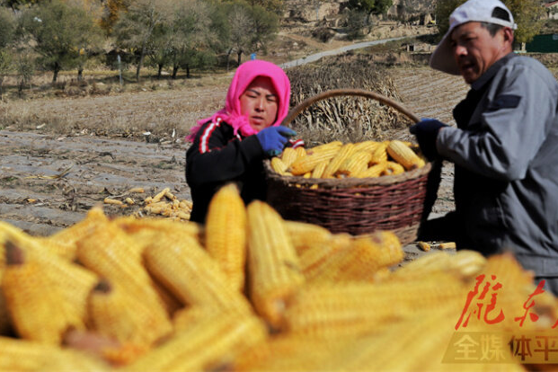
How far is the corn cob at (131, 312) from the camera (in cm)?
140.1
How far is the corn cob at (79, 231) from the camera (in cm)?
199.4
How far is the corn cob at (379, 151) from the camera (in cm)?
283.0
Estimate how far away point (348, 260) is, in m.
1.620
